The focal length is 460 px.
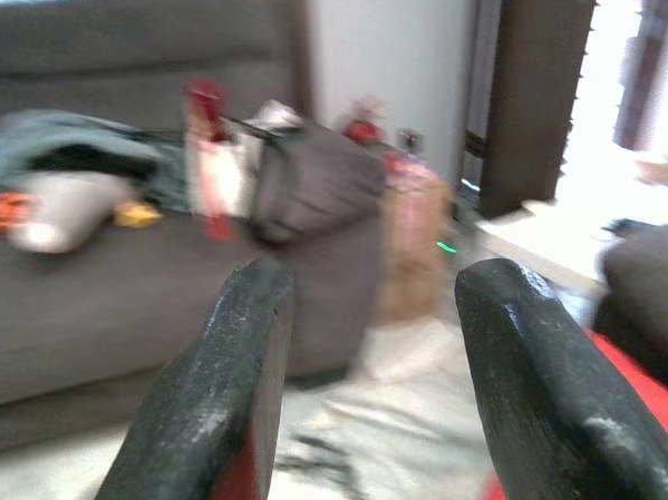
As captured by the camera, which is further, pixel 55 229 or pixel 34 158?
pixel 34 158

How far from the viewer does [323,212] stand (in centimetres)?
85.0

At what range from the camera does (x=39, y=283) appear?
0.814 metres

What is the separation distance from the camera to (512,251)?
40.35 inches

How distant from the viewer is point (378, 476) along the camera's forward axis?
0.890 m

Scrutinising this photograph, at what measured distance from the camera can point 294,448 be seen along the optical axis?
0.951 metres

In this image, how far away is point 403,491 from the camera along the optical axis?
86.2 centimetres

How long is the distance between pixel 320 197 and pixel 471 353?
2.501 ft

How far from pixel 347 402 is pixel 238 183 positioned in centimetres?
55.8

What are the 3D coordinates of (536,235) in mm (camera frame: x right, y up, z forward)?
(468, 34, 1037)

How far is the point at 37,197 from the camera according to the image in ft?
2.649

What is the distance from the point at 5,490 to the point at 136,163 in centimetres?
68.0

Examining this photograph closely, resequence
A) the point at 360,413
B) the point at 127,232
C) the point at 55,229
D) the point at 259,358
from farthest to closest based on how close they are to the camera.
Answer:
the point at 360,413, the point at 127,232, the point at 55,229, the point at 259,358

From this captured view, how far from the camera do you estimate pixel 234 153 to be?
930 millimetres

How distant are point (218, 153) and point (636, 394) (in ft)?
3.051

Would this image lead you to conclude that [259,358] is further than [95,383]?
No

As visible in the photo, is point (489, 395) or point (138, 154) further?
point (138, 154)

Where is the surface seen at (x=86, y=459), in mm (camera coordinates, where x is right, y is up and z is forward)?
(-505, -428, 929)

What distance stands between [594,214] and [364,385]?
2.371 ft

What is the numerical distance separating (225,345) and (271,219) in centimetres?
79.8

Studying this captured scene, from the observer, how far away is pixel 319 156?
901 millimetres

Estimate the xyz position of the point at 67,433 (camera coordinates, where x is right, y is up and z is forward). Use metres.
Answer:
(-0.527, -0.364, 0.901)

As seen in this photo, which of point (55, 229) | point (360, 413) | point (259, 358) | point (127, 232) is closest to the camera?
point (259, 358)
